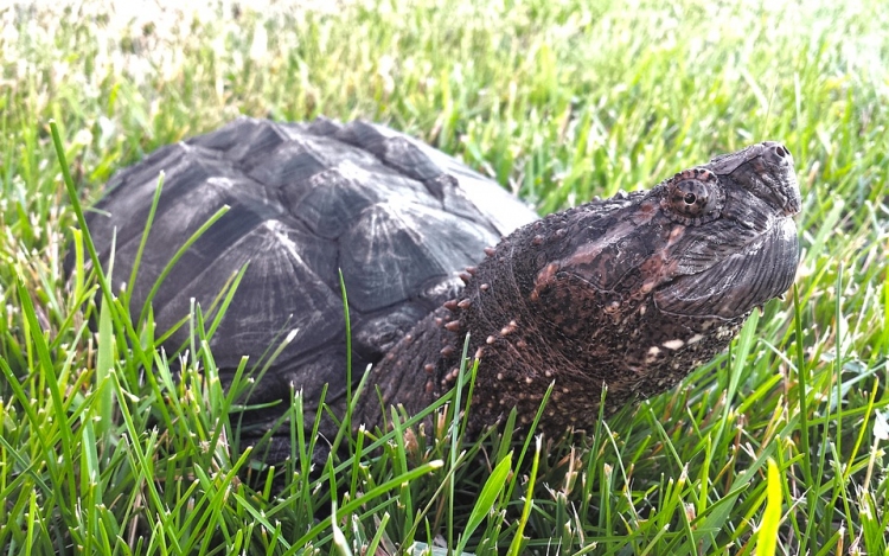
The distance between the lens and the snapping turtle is 0.590 metres.
